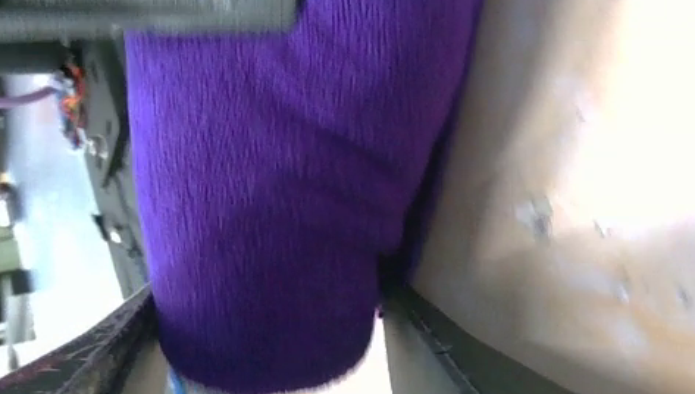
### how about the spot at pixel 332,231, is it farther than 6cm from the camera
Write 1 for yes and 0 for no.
1

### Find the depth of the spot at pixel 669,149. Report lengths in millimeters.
96mm.

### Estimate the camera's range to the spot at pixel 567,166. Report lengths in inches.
4.4in.

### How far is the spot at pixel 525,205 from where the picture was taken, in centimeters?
12.0cm.

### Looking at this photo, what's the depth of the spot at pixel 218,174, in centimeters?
11.0cm.

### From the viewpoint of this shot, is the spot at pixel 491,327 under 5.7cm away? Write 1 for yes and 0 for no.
0

